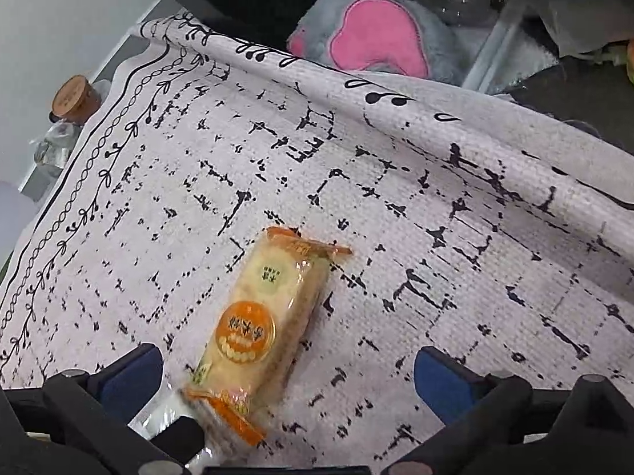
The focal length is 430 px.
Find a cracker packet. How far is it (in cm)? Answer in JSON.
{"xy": [241, 374], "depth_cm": 19.1}
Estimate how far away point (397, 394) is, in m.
0.186
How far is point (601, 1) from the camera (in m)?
0.162
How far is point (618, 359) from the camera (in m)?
0.133
